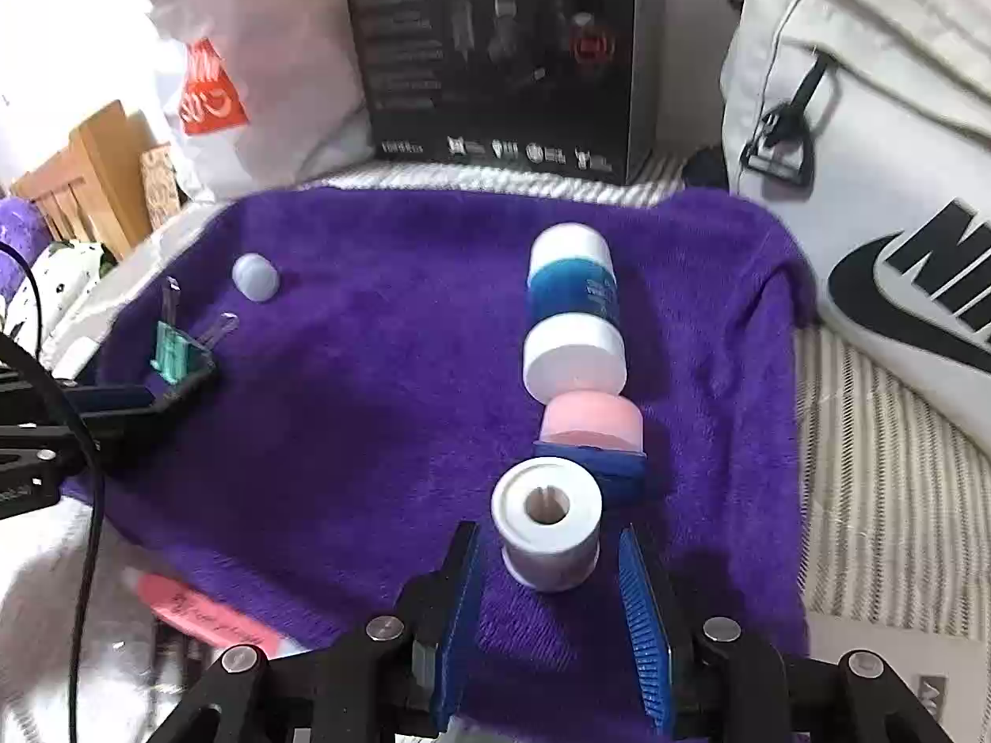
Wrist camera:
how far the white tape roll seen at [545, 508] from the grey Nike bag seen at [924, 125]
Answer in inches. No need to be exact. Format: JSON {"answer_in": 8}
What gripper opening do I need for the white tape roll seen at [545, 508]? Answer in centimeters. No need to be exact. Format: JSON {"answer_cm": 3}
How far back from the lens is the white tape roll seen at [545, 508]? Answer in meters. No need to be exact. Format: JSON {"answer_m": 0.13}
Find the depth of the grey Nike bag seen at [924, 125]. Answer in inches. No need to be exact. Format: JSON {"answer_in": 5}
